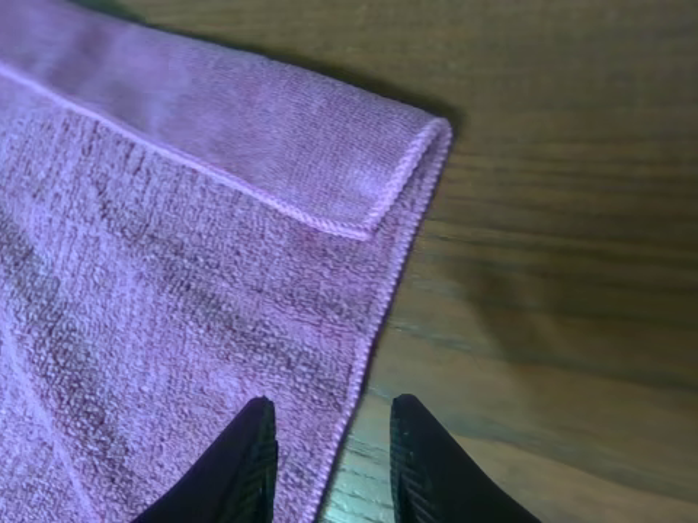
the spot at pixel (x=342, y=422) depth ... 6.5 inches
camera-to-cloth at (x=85, y=262) distance ... 8.2 inches
depth to the spot at pixel (x=246, y=108) ... 7.6 inches
